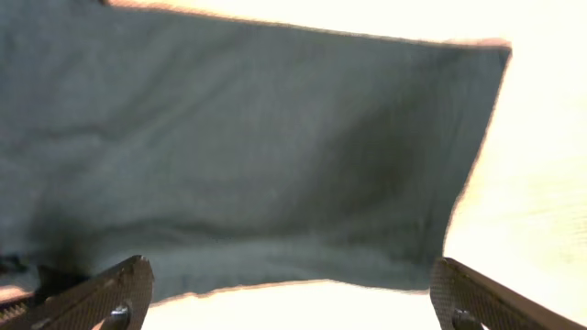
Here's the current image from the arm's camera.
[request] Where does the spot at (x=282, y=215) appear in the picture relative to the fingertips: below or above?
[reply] above
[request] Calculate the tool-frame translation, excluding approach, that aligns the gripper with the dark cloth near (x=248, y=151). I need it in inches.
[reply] left: 1.8 and down: 1.7
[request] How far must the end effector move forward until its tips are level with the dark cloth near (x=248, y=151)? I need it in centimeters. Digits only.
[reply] 21.1
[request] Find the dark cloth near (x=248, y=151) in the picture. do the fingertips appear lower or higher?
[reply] lower
